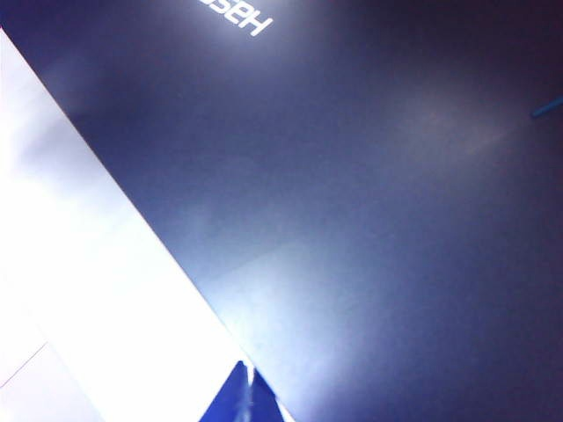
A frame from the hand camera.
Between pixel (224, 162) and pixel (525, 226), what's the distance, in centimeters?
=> They're about 7.8 centimeters apart.
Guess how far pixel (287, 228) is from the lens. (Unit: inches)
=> Somewhere near 4.0 inches.
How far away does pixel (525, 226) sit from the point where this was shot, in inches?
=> 3.7 inches or so.
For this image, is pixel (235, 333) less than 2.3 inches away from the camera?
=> Nope.
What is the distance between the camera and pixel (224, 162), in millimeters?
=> Maybe 115 millimeters.
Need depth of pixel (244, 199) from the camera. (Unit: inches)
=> Roughly 4.2 inches from the viewpoint.
